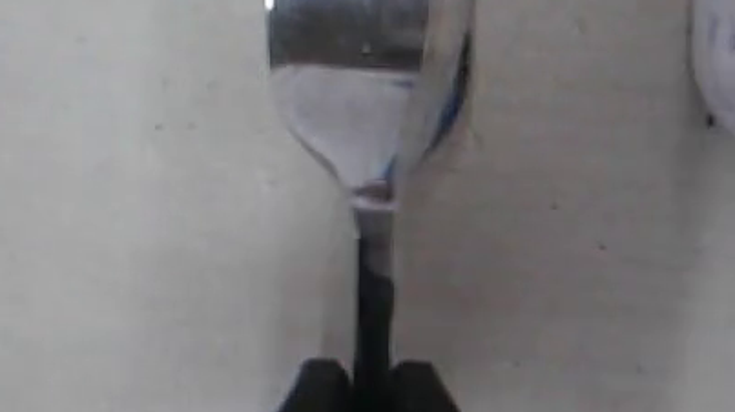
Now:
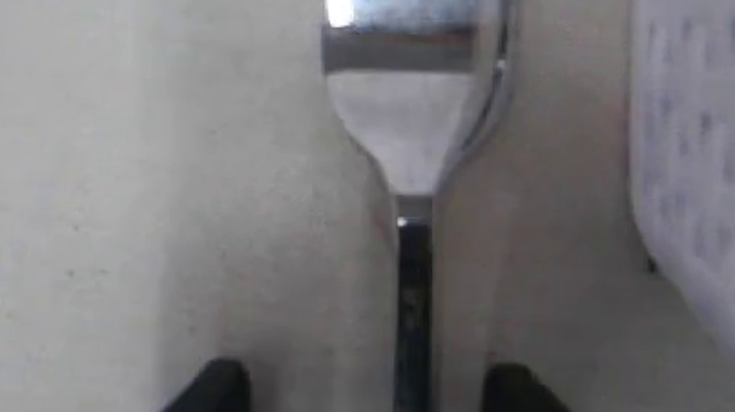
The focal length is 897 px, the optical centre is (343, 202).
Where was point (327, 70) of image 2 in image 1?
moved
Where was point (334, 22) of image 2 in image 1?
moved
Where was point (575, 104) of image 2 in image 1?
out of view
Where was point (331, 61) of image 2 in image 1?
moved
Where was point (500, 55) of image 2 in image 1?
moved
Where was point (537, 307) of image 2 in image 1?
[597, 165]
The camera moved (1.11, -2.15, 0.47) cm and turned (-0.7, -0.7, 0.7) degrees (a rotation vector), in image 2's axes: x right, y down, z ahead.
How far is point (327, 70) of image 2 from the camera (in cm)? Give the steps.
In image 1: it moved, so can't triangulate
Depth by eye ≈ 11.7 cm
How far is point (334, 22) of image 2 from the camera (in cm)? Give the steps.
In image 1: it moved, so can't triangulate
Depth by eye ≈ 11.6 cm
